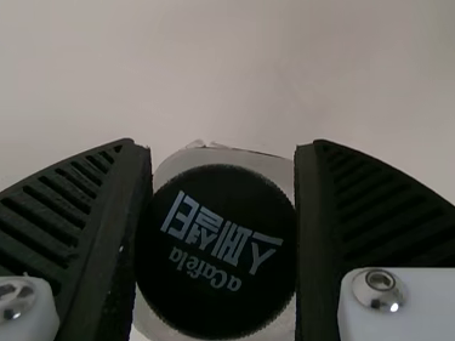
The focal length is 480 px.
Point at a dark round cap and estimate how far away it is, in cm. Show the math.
Pixel: (216, 231)
Edges: (215, 165), (215, 339)
Apparent size = 339 - 165 = 174 px
Actual size: about 3.8 cm
Depth = focal length * actual size / apparent size = 480 * 3.8 / 174 = 10.5 cm
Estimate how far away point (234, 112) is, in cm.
37.0
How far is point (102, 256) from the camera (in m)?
0.083
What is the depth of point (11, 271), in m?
0.080
